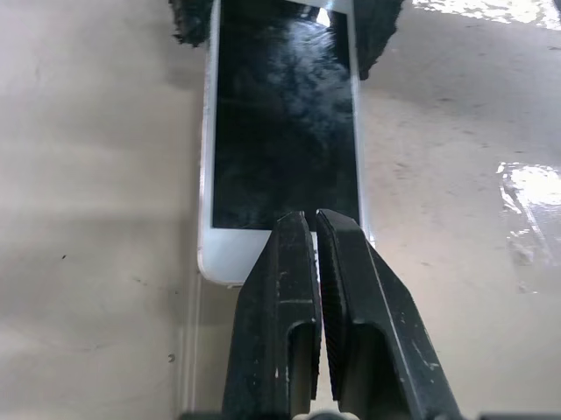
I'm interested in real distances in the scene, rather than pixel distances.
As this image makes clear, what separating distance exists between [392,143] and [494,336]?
7.7cm

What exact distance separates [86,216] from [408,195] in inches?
4.38

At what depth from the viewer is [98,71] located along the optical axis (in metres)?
0.134

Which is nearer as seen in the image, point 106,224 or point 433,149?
point 106,224

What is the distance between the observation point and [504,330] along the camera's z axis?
11.0cm

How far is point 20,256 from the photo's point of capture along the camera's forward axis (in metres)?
0.102

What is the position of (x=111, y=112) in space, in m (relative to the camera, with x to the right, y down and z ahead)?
(-0.063, -0.037, 0.127)

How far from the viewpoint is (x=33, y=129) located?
120mm

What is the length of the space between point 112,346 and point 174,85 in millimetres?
98

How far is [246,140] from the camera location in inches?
4.52

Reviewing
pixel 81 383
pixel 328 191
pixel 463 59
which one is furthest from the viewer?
pixel 463 59

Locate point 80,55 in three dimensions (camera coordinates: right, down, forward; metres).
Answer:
(-0.080, -0.063, 0.136)

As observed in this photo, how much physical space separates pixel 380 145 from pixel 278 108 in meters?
0.045

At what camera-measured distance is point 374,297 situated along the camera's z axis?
2.49 inches

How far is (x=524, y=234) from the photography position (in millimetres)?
128

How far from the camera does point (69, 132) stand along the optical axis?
0.398ft

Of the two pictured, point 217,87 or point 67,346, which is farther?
point 217,87

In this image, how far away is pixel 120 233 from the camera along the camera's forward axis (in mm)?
109

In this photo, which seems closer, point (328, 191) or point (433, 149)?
point (328, 191)

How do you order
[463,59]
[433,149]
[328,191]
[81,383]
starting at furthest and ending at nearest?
[463,59] → [433,149] → [328,191] → [81,383]

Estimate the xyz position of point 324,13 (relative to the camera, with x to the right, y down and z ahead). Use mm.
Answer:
(17, -76, 132)

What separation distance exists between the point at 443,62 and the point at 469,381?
13.9 centimetres

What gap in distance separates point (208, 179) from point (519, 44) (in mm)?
178
